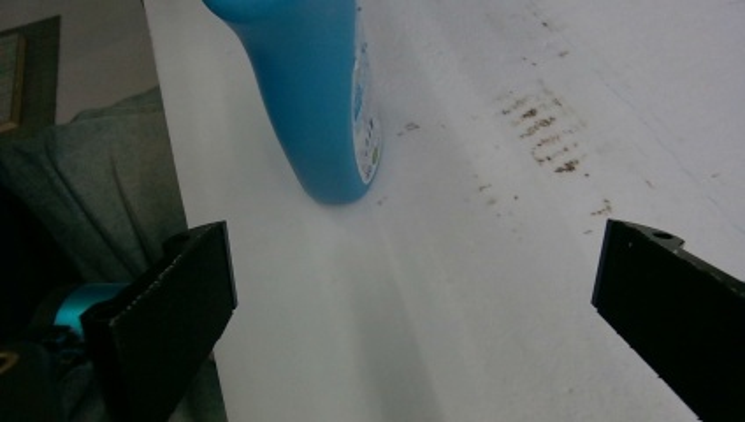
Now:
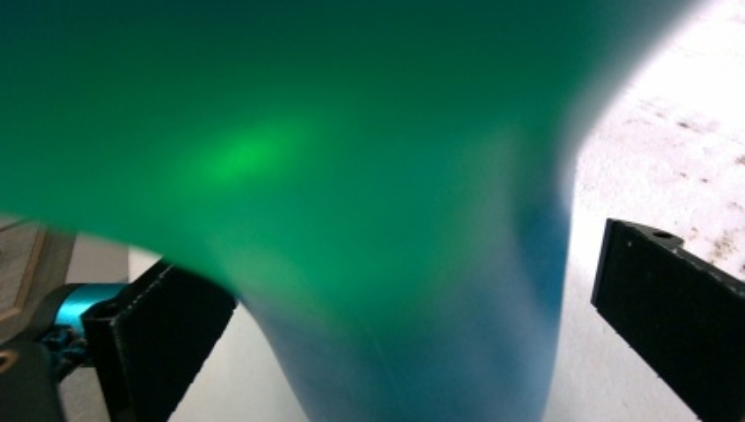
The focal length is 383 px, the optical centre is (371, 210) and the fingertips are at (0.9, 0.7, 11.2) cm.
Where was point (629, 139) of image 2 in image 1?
[506, 29]
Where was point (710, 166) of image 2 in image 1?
[544, 55]
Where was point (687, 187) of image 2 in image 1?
[522, 67]
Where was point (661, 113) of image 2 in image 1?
[536, 12]
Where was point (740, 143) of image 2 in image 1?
[569, 42]
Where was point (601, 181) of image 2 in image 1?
[475, 56]
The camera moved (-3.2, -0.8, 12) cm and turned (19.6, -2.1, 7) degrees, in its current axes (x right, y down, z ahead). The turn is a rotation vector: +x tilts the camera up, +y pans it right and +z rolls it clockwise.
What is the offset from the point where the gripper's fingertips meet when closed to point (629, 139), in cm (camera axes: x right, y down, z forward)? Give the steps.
Same point in image 1: (506, 29)
Lens distortion: small
Without the rotation = (506, 29) rotated by (-19.6, 2.1, -7) degrees = (494, 156)
Shift in x = 494 − 629 = -135 px
Pixels from centre = 494 − 371 = 123 px
Depth = (focal length × move right − pixels from centre × move ahead) ÷ shift = (383 × (-3.2) − 123 × 12) ÷ (-135) = (-1225.6 − 1476) ÷ (-135) = -2701.6 ÷ (-135) = 20.0 cm
Right of the camera ≈ 13.6 cm
Down from the camera ≈ -3.7 cm
Offset = (right, down, depth) − fingertips = (13.6, -3.7, 20.0) − (0.9, 0.7, 11.2) = (12.7, -4.4, 8.8) cm
Would the fingertips close on that exact spot? no
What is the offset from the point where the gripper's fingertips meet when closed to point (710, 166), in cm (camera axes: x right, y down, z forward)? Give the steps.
Same point in image 1: (544, 55)
Lens distortion: small
Without the rotation = (544, 55) rotated by (-19.6, 2.1, -7) degrees = (535, 173)
Shift in x = 535 − 710 = -175 px
Pixels from centre = 535 − 371 = 164 px
Depth = (focal length × move right − pixels from centre × move ahead) ÷ shift = (383 × (-3.2) − 164 × 12) ÷ (-175) = (-1225.6 − 1968) ÷ (-175) = -3193.6 ÷ (-175) = 18.2 cm
Right of the camera ≈ 16.3 cm
Down from the camera ≈ -2.1 cm
Offset = (right, down, depth) − fingertips = (16.3, -2.1, 18.2) − (0.9, 0.7, 11.2) = (15.4, -2.8, 7.0) cm
Would the fingertips close on that exact spot? no
